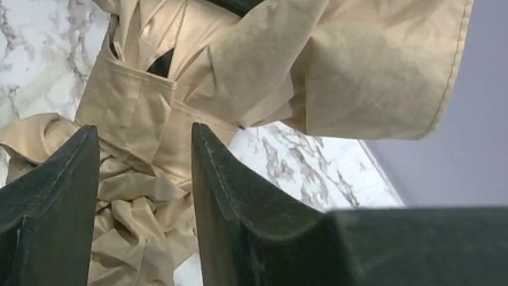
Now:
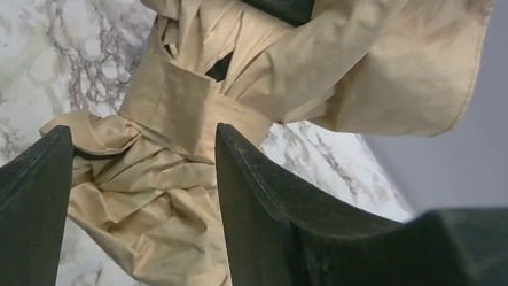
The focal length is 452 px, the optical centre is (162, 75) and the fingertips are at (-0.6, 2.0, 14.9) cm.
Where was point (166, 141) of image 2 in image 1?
[114, 149]
